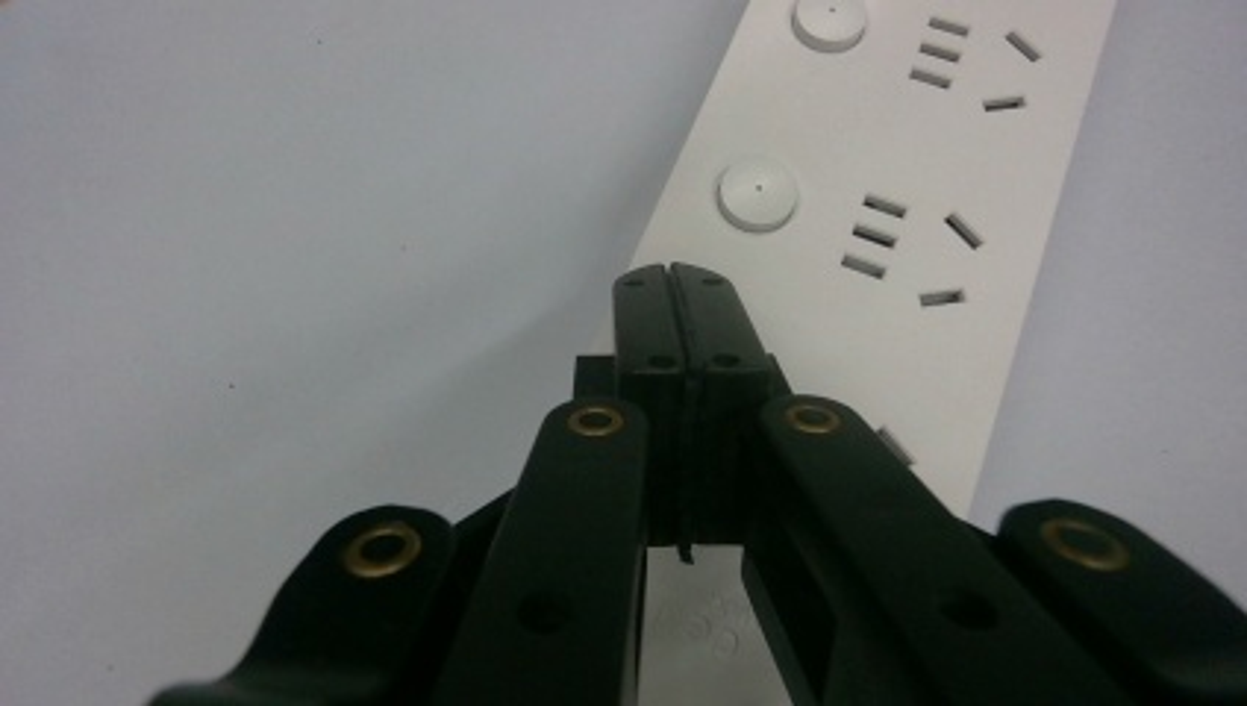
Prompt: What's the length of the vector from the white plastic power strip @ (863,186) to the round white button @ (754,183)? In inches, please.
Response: ~0.8 in

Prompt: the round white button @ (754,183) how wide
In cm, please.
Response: ~1.4 cm

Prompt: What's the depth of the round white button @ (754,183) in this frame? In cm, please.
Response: ~11.9 cm

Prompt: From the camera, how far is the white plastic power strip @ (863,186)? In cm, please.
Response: ~11.9 cm

